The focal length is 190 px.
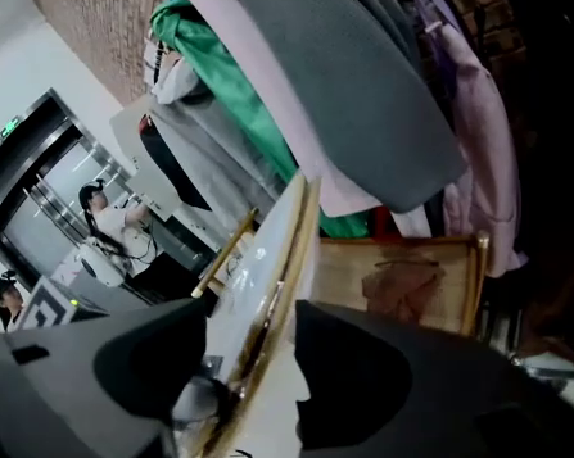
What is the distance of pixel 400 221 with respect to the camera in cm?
45.5

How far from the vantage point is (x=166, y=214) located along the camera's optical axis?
4.246ft

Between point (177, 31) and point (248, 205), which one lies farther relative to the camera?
point (248, 205)

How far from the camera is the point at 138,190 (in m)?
1.153

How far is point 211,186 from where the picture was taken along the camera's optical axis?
645 mm

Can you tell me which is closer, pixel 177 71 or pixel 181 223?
pixel 177 71

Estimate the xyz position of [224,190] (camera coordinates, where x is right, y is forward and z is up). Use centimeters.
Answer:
(-22.8, 66.4, 13.9)

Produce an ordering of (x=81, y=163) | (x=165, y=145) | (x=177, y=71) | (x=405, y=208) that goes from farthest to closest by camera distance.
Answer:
1. (x=81, y=163)
2. (x=165, y=145)
3. (x=177, y=71)
4. (x=405, y=208)

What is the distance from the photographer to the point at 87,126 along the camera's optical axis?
1459 millimetres

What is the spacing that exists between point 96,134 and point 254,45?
114.56 inches

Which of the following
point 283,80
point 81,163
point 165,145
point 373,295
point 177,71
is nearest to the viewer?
point 283,80

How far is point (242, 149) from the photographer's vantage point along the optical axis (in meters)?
0.615

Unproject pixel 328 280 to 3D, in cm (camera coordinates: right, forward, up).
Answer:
(10.2, 48.0, -12.7)

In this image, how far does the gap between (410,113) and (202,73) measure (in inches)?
11.94

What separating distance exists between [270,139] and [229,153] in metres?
0.424

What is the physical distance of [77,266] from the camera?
1802 millimetres

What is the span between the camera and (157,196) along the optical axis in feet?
4.092

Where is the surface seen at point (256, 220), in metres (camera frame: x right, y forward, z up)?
(-0.125, 0.780, 0.036)

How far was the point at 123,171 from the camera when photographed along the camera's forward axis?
1.907 meters

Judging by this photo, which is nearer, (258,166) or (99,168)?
(258,166)

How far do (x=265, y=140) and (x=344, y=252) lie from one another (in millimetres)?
349

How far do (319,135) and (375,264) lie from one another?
0.317 m

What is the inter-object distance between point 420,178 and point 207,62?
1.163 ft
